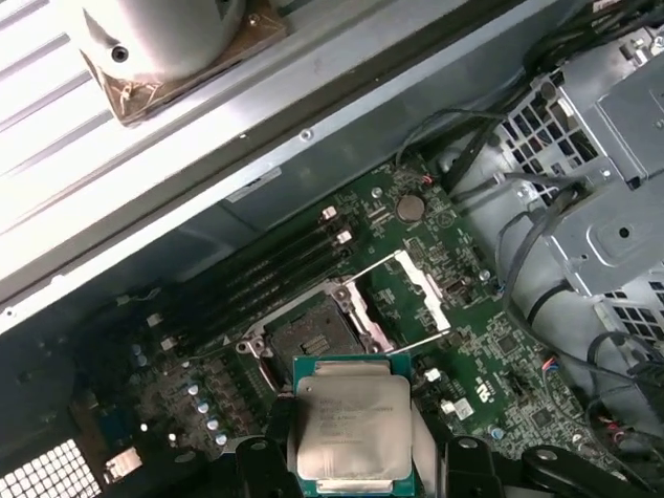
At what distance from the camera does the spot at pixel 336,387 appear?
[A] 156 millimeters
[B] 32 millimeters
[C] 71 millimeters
[A] 156 millimeters
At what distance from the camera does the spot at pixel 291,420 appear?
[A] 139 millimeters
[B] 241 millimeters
[A] 139 millimeters
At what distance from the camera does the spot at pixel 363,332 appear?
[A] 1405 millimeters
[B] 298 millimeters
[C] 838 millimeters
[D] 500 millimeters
[B] 298 millimeters
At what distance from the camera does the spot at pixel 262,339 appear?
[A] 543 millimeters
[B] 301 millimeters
[B] 301 millimeters
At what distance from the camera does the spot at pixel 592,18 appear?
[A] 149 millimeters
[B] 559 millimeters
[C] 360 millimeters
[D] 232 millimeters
[D] 232 millimeters
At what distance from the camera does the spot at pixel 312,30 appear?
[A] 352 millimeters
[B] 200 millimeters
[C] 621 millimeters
[A] 352 millimeters
